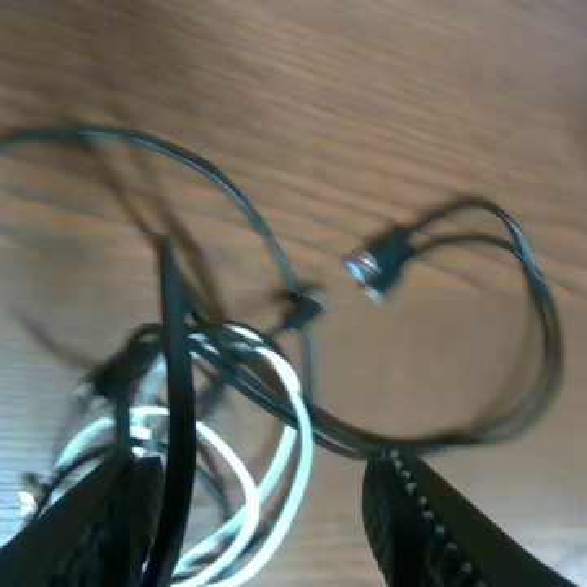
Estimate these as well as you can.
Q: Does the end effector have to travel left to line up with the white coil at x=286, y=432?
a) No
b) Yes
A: a
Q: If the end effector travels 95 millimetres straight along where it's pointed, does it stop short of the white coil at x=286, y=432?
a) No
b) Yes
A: b
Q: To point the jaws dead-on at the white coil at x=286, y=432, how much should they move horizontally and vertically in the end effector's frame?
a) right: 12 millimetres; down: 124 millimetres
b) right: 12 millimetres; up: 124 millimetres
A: a
